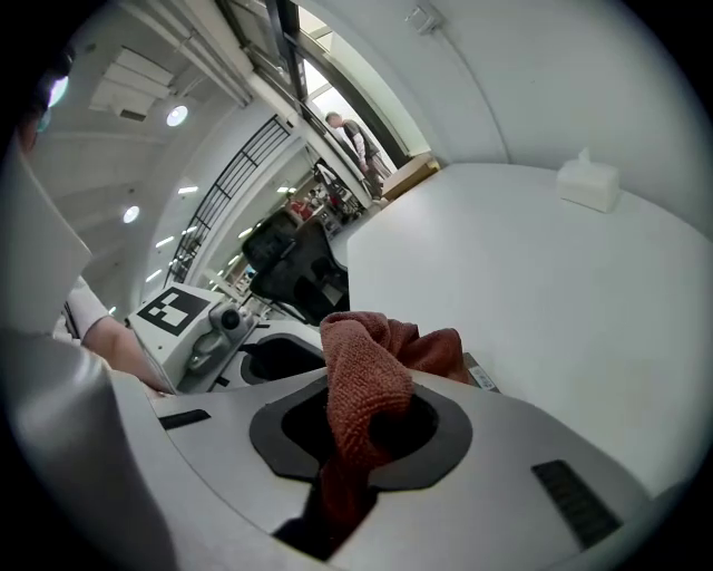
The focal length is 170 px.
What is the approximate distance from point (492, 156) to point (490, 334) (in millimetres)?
627

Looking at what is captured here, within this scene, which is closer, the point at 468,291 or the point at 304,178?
the point at 468,291

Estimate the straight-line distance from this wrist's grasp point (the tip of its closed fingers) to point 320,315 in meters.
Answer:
1.01

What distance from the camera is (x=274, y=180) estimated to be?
4.08 metres

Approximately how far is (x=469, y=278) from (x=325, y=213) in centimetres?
423.7

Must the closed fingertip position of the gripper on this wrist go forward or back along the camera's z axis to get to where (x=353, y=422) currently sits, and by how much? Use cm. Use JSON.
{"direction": "back", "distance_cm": 5.1}

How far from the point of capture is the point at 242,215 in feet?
13.48

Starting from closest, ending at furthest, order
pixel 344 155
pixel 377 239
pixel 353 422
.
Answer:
pixel 353 422, pixel 377 239, pixel 344 155

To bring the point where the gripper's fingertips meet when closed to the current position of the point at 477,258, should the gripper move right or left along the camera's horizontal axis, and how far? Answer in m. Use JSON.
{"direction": "right", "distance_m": 0.193}

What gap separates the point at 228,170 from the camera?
139.72 inches

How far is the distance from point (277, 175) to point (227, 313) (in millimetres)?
5550

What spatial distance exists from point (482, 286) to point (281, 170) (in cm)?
562.3

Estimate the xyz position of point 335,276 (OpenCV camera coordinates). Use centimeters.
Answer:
(-18.1, -5.1, 106.3)

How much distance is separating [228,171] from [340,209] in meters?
3.67

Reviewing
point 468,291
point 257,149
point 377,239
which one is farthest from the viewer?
point 257,149

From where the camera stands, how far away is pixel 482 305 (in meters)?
0.20

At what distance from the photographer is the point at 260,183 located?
3.96 metres

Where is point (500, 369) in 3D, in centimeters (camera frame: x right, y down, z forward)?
(14.2, 8.9, 13.6)

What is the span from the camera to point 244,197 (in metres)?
3.97

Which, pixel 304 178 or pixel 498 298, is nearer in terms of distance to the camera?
pixel 498 298

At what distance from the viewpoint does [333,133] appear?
2.38m

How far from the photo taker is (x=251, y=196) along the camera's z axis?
13.201 ft

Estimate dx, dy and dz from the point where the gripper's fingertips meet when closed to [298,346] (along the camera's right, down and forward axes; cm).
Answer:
(-5.3, 0.4, 3.6)

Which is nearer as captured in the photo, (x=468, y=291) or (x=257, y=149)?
(x=468, y=291)

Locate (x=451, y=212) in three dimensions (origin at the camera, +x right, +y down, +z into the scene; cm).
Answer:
(21.8, -17.9, 37.5)

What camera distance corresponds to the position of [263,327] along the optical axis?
15.7cm

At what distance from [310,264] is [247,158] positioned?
17.359ft
